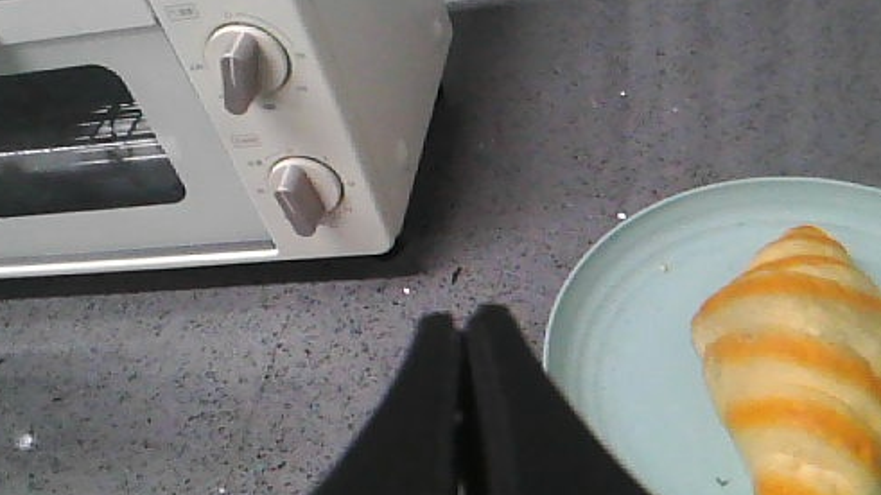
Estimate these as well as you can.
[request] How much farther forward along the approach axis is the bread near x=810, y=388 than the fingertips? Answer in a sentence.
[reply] The forward distance from the fingertips along the gripper's axis to the bread near x=810, y=388 is 0.166 meters.
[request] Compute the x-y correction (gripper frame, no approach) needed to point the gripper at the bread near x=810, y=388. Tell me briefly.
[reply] Shift 0.124 meters right and 0.126 meters down.
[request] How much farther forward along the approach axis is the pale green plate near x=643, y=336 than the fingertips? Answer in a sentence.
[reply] The forward distance from the fingertips along the gripper's axis to the pale green plate near x=643, y=336 is 0.243 meters.
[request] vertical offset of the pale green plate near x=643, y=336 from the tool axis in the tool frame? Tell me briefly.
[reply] Move the gripper 0.154 meters down.
